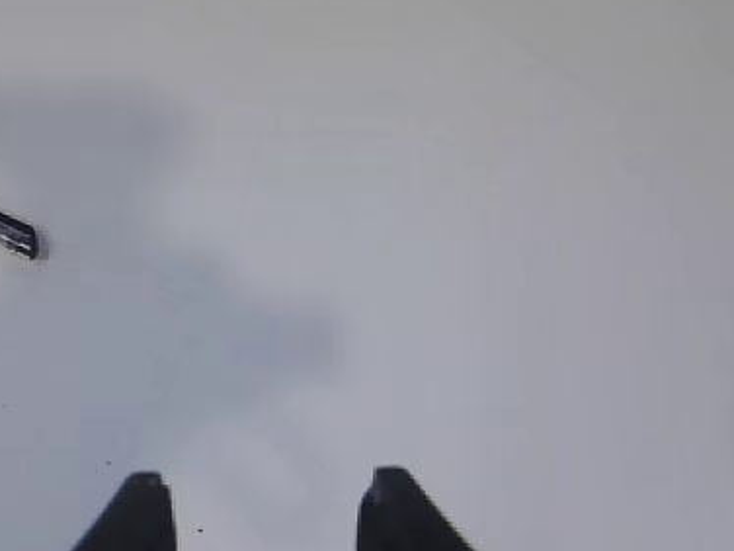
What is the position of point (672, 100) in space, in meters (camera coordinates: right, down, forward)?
(0.134, -0.077, 0.443)

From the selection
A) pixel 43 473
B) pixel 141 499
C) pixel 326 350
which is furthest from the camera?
pixel 326 350

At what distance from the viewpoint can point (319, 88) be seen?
0.416m

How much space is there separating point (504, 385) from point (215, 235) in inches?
5.23

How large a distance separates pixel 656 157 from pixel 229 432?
22.1 cm

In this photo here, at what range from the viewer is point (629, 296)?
0.415m

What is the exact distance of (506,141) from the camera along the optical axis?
1.393ft

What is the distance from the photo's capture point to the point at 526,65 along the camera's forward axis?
0.436 m

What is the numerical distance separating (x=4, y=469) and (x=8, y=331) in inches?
2.12

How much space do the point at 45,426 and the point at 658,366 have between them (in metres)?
0.249

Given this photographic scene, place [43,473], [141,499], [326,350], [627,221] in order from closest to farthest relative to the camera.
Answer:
[141,499] < [43,473] < [326,350] < [627,221]

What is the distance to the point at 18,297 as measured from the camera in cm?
37.0

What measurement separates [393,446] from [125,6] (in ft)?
0.717

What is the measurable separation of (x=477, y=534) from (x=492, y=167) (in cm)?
15.4

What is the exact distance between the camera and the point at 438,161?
41.7cm

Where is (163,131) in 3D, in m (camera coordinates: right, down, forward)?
(-0.086, -0.061, 0.399)

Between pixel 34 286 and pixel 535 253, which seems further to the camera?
pixel 535 253

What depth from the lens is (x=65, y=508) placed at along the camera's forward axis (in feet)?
1.160

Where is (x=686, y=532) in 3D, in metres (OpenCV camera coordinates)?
(0.125, 0.102, 0.394)

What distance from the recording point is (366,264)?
39.9 cm

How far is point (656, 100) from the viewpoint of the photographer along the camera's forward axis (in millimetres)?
442

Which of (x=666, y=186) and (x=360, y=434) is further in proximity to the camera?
(x=666, y=186)
